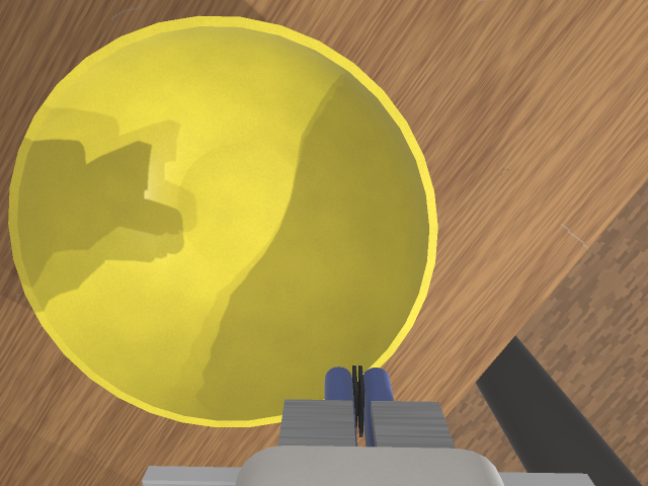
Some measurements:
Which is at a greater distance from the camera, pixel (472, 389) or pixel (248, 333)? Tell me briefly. That's pixel (472, 389).
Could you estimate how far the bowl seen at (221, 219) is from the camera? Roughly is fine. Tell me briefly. Estimated at 245 mm.
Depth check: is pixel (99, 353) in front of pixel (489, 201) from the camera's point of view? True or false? true
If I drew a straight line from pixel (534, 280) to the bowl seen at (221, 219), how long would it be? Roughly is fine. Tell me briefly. Roughly 150 mm in a straight line.
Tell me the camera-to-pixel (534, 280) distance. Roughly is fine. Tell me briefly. Roughly 263 mm from the viewpoint.
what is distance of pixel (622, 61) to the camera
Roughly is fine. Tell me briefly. Roughly 236 mm.
